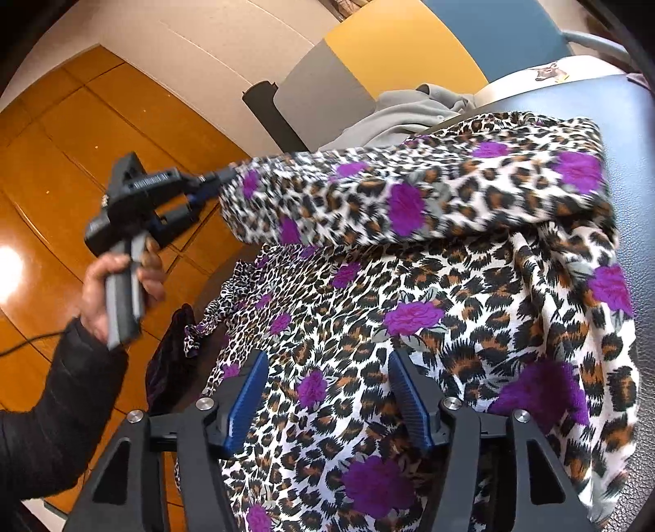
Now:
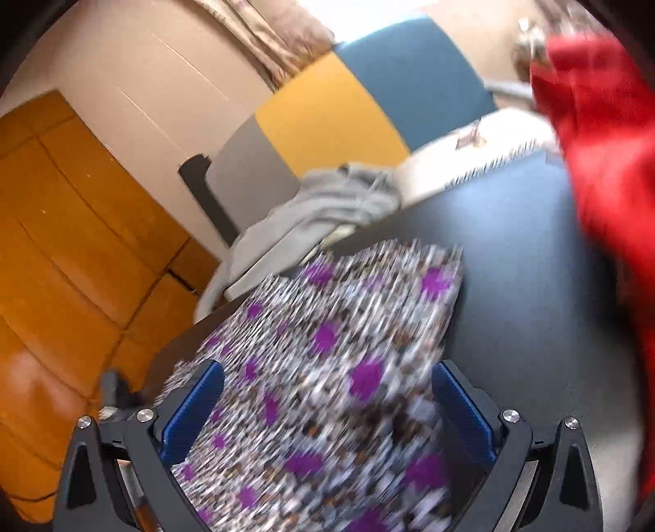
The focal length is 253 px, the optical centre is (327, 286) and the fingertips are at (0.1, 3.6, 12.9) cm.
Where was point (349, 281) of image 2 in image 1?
[449, 146]
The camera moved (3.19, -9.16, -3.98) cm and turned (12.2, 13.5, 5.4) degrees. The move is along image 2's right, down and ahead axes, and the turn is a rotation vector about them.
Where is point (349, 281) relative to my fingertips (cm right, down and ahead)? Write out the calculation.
In image 1: (449, 146)
Lens distortion: too large to triangulate
Depth ≈ 27.8 cm
Right of the camera = (x - centre x) · depth / focal length = (349 - 327) · 27.8 / 253 = 2.4 cm
Down from the camera = (y - centre y) · depth / focal length = (281 - 286) · 27.8 / 253 = -0.5 cm
Offset = (right, down, depth) - fingertips = (2.4, -0.5, 27.8) - (0.1, 3.6, 12.9) = (2.3, -4.1, 14.9) cm
Would the fingertips close on that exact spot? no
